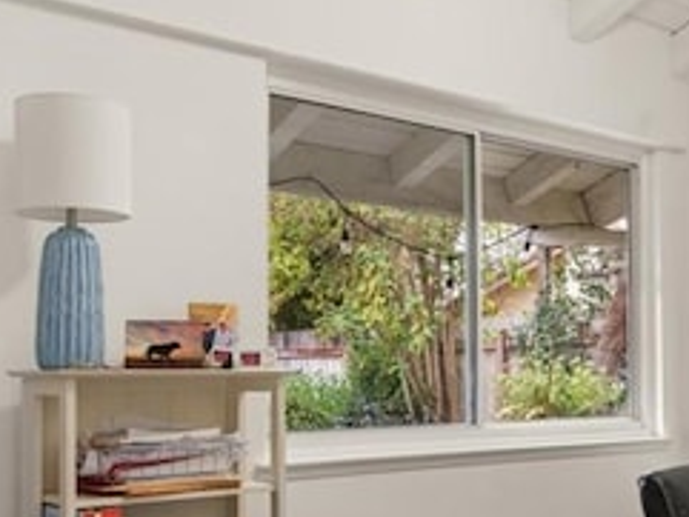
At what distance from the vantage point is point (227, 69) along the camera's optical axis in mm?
2908

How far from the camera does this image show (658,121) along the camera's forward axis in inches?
157

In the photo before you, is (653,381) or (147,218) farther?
(653,381)

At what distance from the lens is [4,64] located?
257 centimetres

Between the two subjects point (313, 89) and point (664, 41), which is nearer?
point (313, 89)

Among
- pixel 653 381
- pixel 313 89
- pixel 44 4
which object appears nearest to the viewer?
pixel 44 4

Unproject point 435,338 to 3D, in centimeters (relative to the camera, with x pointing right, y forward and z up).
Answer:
(33, 345, -29)

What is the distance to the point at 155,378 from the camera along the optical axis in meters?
2.38

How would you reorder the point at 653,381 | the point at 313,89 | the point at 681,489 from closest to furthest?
the point at 681,489 → the point at 313,89 → the point at 653,381

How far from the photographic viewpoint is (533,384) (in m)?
3.70

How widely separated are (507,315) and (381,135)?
83cm

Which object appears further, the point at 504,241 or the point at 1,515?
the point at 504,241

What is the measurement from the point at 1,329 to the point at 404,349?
1.38 m

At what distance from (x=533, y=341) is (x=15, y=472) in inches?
79.4

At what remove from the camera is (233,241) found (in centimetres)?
286

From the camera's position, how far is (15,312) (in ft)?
8.22

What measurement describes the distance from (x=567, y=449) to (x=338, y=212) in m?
1.22

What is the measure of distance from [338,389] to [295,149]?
0.78m

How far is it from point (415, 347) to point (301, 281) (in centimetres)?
51

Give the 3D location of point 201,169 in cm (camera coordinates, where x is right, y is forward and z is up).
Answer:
(-39, 282, 24)

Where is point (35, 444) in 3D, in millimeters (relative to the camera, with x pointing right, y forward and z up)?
(-718, 2308, -442)

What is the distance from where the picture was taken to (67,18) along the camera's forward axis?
8.77 feet

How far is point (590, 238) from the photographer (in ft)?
13.0
